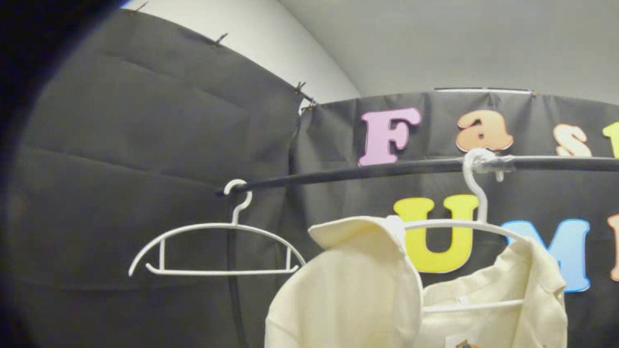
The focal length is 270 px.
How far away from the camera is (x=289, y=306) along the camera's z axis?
8.09 inches

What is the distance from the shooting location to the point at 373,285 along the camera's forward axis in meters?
0.193

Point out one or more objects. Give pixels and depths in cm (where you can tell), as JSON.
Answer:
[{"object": "empty white hanger", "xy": [214, 248]}, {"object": "black rail", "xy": [605, 165], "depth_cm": 16.0}]

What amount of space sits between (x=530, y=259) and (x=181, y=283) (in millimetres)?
1053

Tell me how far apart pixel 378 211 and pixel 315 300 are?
923mm

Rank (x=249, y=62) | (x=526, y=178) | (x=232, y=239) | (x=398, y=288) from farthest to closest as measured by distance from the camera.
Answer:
(x=249, y=62)
(x=526, y=178)
(x=232, y=239)
(x=398, y=288)

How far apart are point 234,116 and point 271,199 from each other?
53.7 centimetres

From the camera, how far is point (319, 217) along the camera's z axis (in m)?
1.223

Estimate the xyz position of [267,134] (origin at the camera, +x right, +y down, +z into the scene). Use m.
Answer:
(-0.251, -0.262, 1.480)

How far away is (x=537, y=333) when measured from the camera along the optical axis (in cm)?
14.8

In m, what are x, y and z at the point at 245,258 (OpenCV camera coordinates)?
(-0.306, 0.408, 1.102)

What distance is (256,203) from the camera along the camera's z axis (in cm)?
126.9

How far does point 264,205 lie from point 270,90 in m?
0.828

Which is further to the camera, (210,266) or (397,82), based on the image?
(397,82)

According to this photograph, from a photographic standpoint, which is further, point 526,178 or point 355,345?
point 526,178

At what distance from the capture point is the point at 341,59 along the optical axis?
270.8 centimetres

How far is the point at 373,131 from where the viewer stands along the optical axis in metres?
1.386

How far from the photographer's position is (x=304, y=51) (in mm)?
2285
